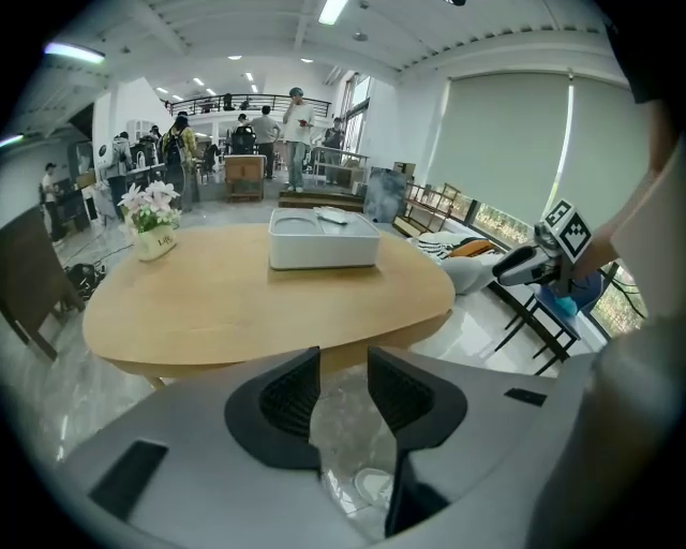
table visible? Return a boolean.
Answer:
True
